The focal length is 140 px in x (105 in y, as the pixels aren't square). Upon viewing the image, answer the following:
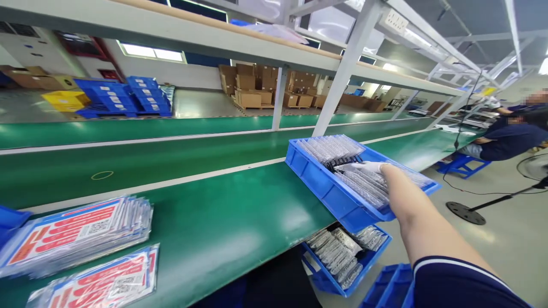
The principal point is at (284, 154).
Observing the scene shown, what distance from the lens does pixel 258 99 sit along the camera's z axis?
344.3 cm

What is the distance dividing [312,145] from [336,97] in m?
0.272

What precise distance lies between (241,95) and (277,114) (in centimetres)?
309.0

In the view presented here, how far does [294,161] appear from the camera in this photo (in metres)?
0.618

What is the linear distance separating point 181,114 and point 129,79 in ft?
3.092

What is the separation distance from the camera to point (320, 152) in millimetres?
547

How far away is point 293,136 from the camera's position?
1202 millimetres

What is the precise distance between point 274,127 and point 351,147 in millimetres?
611

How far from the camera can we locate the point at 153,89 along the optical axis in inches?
87.75

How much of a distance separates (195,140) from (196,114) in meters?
2.415

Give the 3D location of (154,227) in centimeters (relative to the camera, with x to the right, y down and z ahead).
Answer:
(-42.8, 31.8, 44.7)

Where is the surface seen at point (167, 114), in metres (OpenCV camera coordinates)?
(-2.325, -1.068, 2.687)

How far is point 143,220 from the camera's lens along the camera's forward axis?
345mm

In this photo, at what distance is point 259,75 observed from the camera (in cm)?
445.5

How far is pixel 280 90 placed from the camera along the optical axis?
84.5 cm

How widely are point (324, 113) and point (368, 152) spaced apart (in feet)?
1.042

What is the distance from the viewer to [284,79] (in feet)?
2.580

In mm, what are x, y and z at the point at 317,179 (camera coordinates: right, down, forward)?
(122, 125, 510)
